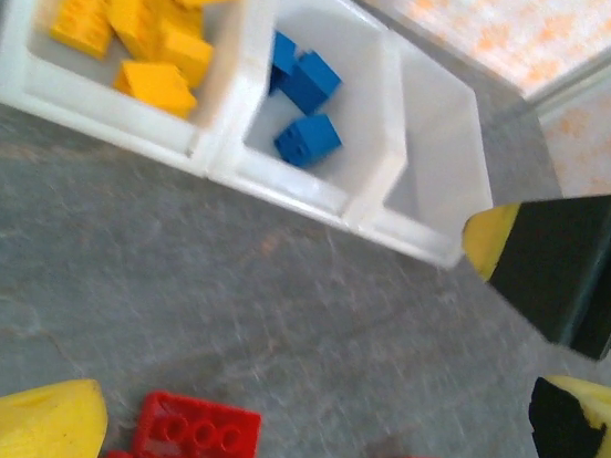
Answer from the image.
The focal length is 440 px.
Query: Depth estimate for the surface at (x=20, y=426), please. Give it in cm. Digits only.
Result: 7.0
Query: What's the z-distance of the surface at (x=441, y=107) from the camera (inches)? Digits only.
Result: 17.6
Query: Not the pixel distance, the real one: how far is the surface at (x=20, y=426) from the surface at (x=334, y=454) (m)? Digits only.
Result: 0.265
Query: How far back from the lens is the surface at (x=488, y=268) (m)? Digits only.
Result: 0.179
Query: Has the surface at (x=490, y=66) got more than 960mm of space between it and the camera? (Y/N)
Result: N
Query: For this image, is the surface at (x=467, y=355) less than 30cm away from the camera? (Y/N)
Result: N
